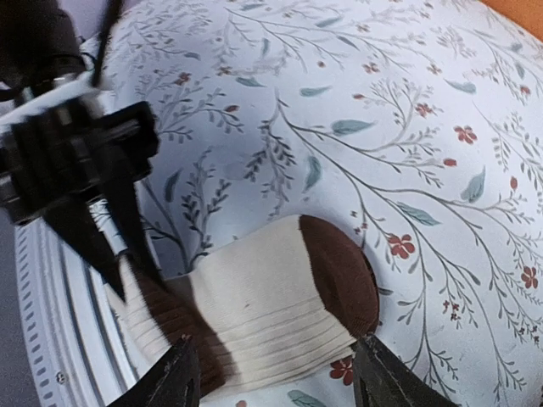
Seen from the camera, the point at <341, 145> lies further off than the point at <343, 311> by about 5 centimetres.
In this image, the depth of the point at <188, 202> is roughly 20 centimetres.
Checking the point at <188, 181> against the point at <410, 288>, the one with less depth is the point at <410, 288>.
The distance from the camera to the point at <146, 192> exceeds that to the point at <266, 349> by 8 centimetres.
